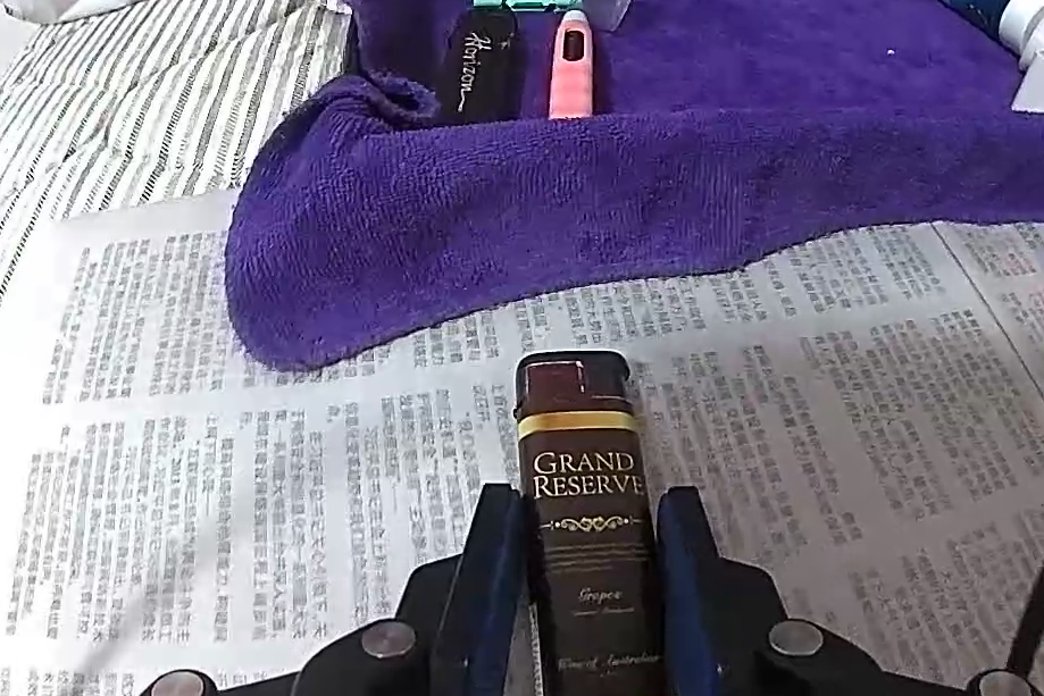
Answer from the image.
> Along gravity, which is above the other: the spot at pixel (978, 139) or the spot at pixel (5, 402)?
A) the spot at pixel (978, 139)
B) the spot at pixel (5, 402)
A
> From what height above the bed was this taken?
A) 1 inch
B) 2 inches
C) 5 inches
C
